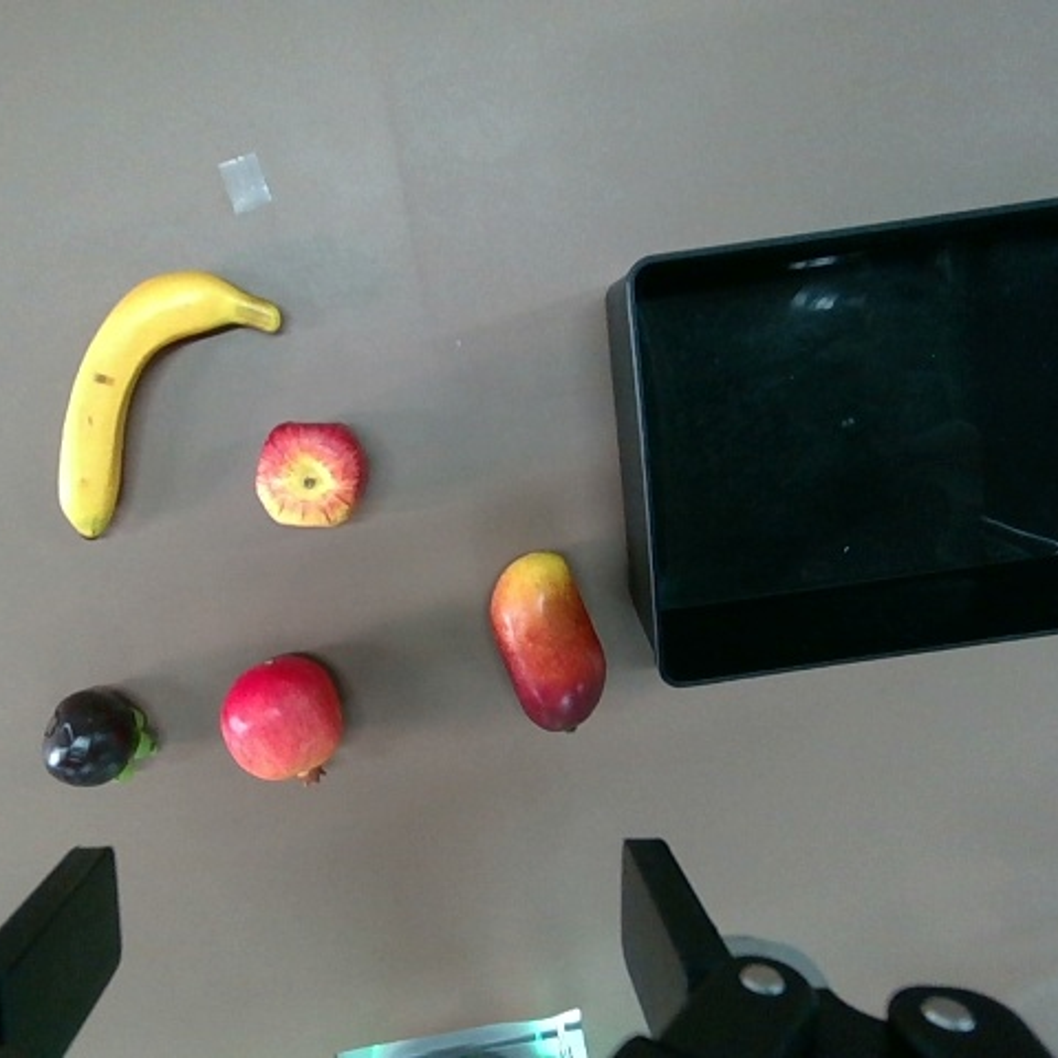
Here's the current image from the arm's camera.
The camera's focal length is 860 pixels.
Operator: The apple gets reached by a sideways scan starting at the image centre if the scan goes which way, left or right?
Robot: left
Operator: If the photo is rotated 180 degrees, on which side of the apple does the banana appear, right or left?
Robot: right
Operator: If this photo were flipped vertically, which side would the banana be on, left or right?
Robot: left
